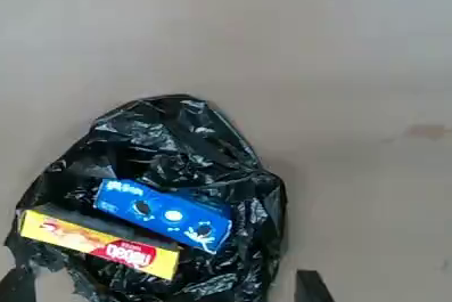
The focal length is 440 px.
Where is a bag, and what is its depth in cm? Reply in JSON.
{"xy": [172, 144], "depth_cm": 53.0}
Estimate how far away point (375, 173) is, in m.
0.624
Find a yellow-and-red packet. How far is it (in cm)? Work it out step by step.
Pixel: (151, 259)
Edge pixels: (22, 218), (177, 264)
Apparent size = √((177 - 22)² + (264 - 218)²) = 162 px
Physical size ≈ 20.4 cm
Depth = focal length · physical size / apparent size = 440 · 20.4 / 162 = 55.4 cm
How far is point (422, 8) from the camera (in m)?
0.580
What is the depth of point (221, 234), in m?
0.584
